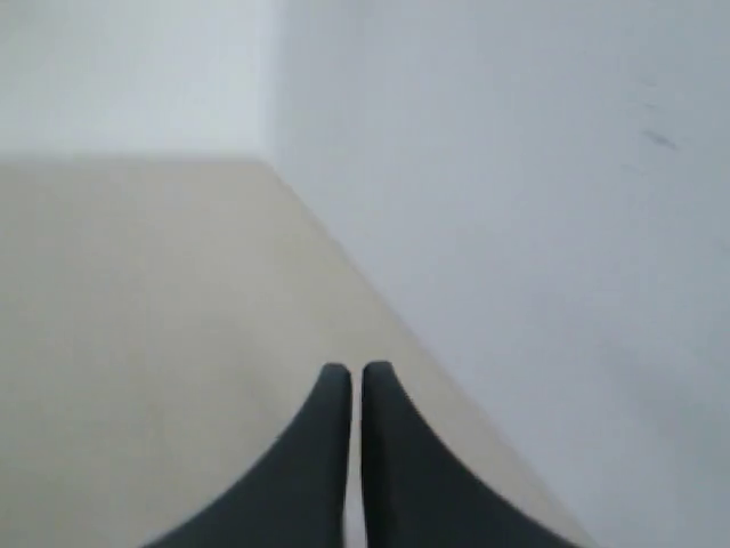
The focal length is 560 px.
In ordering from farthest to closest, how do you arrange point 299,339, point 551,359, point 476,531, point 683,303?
point 299,339 > point 551,359 > point 683,303 > point 476,531

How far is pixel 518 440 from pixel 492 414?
0.116 ft

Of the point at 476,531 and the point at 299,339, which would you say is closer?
the point at 476,531

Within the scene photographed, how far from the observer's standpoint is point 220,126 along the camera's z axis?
79.7 cm

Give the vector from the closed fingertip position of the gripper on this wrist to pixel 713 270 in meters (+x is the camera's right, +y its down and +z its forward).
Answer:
(0.230, -0.019, 0.251)

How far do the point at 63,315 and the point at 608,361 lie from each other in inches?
19.34

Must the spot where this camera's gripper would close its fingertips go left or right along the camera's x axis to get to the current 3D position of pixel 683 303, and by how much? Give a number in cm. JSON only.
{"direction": "right", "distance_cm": 22.2}

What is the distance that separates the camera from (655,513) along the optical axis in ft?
1.44

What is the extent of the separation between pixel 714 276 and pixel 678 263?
0.97 inches

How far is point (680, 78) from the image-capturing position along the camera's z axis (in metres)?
0.37

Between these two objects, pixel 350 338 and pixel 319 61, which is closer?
pixel 350 338

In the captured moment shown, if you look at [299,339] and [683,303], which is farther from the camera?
[299,339]

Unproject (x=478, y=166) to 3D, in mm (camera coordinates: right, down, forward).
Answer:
(110, -80, 534)

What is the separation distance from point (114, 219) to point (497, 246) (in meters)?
0.46

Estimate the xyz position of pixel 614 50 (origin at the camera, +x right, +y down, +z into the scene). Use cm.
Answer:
(17.8, -14.1, 40.2)

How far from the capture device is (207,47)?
72.2 cm

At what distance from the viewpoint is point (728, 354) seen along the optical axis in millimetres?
372

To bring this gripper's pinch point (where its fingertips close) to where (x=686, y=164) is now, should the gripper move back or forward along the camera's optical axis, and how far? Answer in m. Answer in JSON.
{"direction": "forward", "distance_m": 0.255}

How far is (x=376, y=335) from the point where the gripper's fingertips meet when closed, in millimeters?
525

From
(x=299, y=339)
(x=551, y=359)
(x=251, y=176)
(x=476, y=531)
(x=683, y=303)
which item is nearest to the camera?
(x=476, y=531)

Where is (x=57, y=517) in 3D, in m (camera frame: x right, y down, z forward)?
(-0.212, 0.186, 0.394)

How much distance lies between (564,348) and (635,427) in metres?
0.08

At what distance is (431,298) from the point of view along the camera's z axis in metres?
0.63

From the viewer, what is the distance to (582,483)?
497mm

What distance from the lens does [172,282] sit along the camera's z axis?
2.037 feet

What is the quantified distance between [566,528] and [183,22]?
2.227 feet

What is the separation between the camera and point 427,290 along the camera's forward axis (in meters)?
0.64
